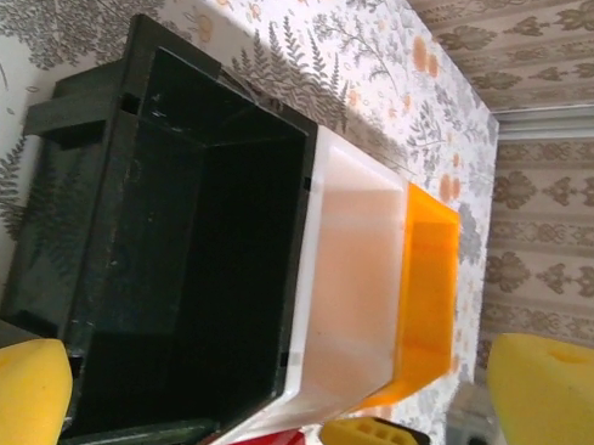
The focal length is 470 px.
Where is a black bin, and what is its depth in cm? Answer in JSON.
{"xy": [157, 259], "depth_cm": 27.0}
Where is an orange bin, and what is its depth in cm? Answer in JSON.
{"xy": [429, 274], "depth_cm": 43.3}
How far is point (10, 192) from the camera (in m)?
0.211
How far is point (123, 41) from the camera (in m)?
0.253
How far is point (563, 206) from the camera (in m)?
0.761
